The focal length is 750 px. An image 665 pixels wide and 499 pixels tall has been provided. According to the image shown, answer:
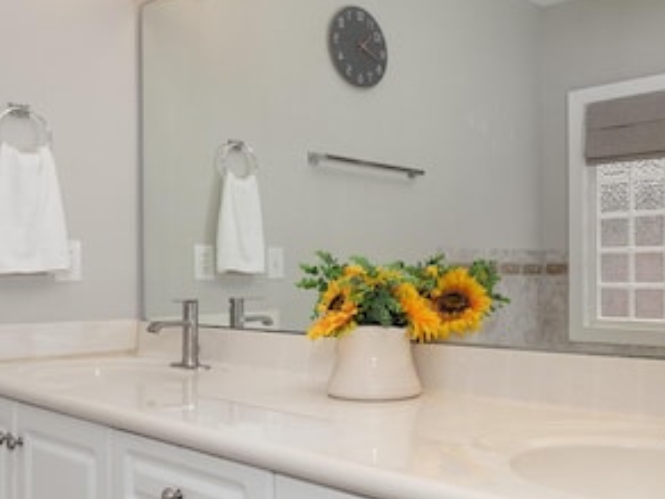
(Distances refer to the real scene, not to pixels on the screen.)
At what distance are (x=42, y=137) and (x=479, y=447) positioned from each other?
1.53 metres

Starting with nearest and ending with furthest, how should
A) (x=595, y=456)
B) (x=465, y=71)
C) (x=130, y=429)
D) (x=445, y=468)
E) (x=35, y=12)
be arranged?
(x=445, y=468)
(x=595, y=456)
(x=130, y=429)
(x=465, y=71)
(x=35, y=12)

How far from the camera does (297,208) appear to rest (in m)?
1.87

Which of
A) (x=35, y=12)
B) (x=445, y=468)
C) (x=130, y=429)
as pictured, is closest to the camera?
(x=445, y=468)

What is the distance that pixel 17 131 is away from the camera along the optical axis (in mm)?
2002

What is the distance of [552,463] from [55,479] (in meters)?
0.92

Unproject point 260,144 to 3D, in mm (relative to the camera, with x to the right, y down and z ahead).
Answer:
(-178, -268, 1971)

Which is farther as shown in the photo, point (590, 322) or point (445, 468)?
point (590, 322)

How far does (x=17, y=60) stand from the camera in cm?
201

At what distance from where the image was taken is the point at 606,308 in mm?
1238

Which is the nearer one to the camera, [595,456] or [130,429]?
[595,456]

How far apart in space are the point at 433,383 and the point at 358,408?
0.24 meters

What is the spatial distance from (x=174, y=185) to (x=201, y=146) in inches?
5.8

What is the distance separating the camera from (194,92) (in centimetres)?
214

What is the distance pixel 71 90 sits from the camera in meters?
2.11

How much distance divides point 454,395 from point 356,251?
1.48ft

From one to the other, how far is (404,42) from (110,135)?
0.94 metres

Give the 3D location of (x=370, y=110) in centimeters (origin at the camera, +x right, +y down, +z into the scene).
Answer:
(9, -32, 174)

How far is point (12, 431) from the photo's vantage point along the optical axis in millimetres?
1578

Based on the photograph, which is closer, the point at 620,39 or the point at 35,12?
the point at 620,39

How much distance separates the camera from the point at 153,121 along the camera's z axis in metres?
2.22

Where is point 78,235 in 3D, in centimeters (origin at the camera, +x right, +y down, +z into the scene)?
(-68, -3, 210)

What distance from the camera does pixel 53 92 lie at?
2066mm
